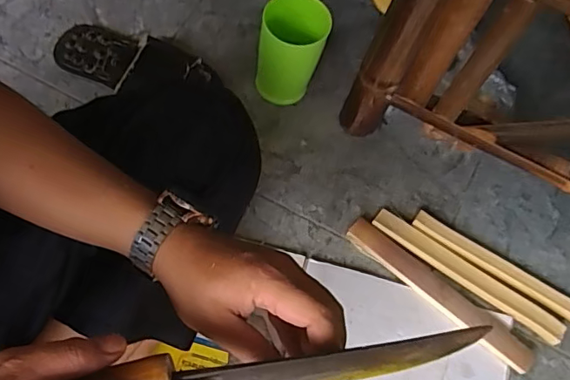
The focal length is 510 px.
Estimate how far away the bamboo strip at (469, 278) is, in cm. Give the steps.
Opposite edges: (377, 213), (562, 337)
Real size: about 29.7 cm
Size in pixels = sqrt((562 - 377)^2 + (337 - 213)^2) = 223 px
Distance = focal length * real size / size in pixels = 510 * 29.7 / 223 = 67.9 cm
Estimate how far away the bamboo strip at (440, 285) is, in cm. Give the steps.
Opposite edges: (351, 225), (532, 366)
Real size: about 30.2 cm
Size in pixels = sqrt((532 - 351)^2 + (366 - 225)^2) = 229 px
Distance = focal length * real size / size in pixels = 510 * 30.2 / 229 = 67.3 cm
